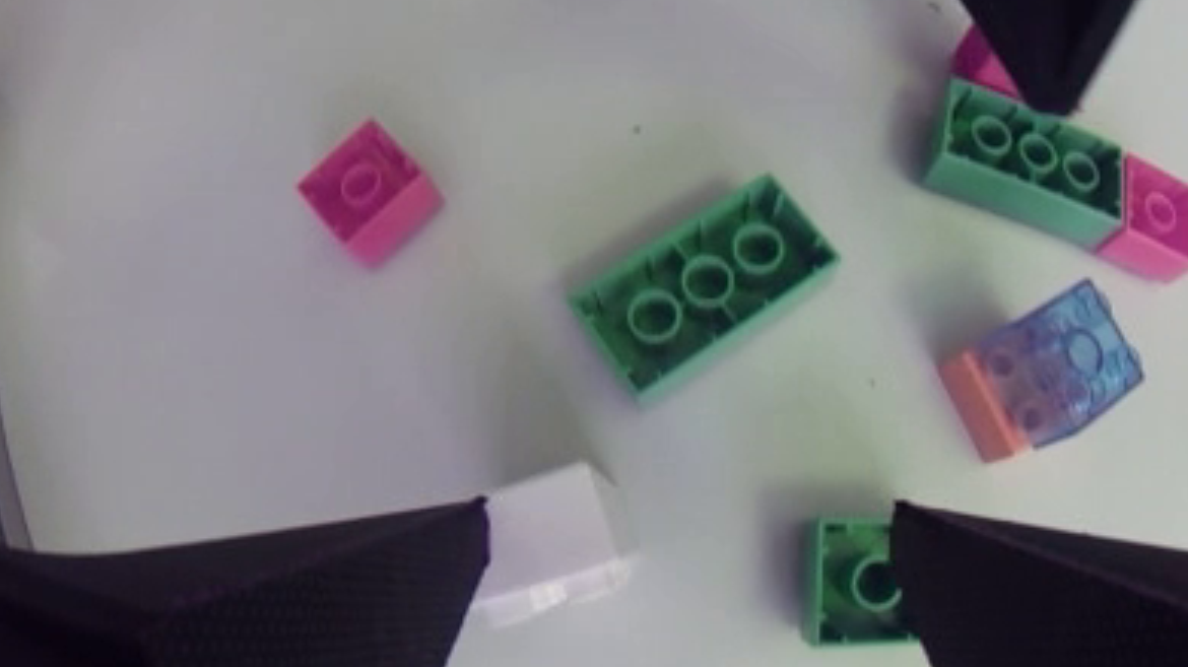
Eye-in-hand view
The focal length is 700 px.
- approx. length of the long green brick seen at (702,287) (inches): 2.5
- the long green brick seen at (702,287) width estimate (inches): 1.3
